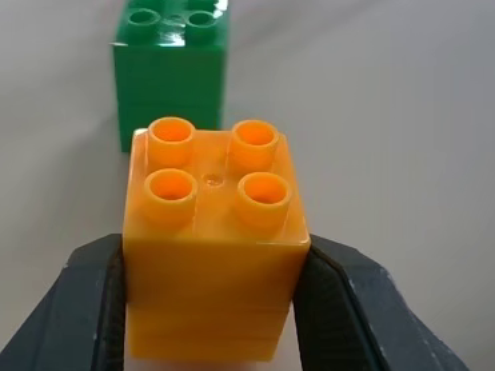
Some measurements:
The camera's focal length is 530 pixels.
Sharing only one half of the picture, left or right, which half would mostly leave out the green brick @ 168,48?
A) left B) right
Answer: B
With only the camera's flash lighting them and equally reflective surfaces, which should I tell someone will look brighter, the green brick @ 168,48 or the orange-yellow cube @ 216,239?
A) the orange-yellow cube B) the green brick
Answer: A
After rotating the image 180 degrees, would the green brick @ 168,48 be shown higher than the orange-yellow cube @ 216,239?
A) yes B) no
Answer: B
